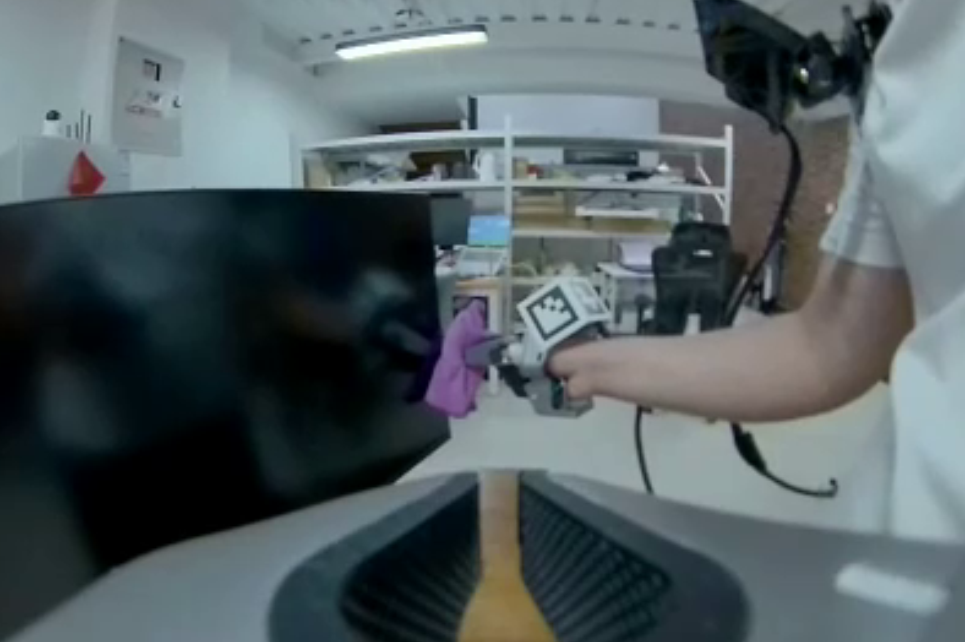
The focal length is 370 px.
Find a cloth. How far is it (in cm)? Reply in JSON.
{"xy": [456, 383], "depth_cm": 50.2}
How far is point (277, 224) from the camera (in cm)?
29.3
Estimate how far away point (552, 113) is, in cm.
433.9
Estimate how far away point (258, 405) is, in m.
0.28
